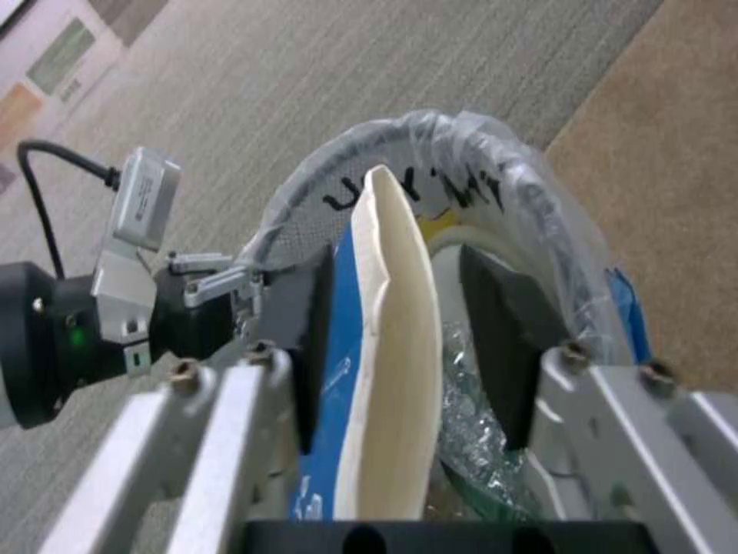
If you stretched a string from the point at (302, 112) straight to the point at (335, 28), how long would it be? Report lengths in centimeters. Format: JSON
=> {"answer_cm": 24.1}
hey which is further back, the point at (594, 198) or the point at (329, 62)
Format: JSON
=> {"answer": "point at (329, 62)"}
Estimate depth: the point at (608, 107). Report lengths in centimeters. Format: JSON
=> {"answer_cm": 55.2}
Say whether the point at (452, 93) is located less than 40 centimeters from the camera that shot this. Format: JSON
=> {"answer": false}
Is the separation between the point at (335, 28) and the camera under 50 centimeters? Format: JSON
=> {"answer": false}
